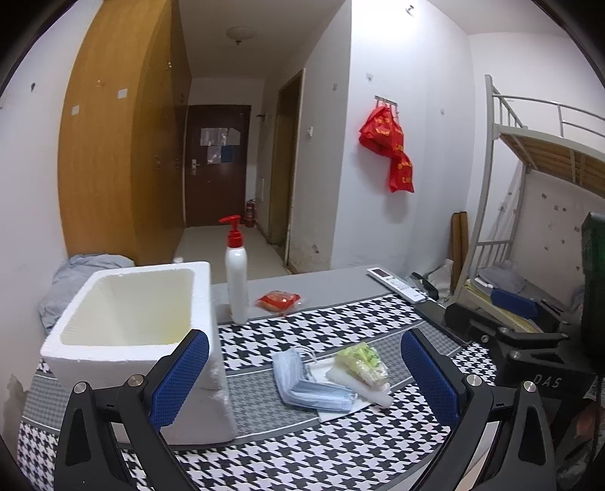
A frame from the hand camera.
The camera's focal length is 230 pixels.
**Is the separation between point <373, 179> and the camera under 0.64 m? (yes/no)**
No.

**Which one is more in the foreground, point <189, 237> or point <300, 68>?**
Point <300, 68>.

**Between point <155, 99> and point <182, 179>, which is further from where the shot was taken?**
Point <182, 179>.

